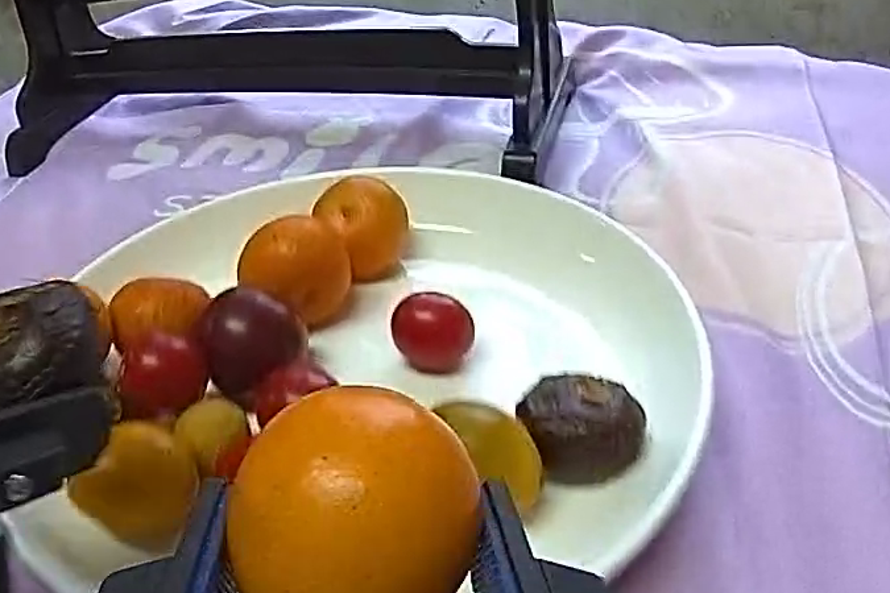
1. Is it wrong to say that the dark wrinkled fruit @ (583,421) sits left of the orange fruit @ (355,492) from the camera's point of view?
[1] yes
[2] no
1
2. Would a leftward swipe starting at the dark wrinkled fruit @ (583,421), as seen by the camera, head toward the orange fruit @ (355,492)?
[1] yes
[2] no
1
